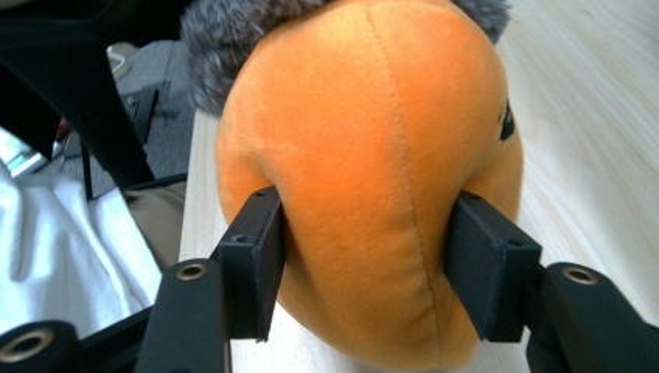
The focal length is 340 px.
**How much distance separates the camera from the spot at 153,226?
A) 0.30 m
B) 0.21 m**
A

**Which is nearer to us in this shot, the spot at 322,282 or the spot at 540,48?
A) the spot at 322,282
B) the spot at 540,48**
A

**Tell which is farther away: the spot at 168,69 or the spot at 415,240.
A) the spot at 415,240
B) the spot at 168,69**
B

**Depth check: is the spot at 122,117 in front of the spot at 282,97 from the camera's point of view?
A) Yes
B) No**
B

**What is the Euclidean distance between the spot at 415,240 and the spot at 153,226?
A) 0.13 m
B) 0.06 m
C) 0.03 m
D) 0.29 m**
D

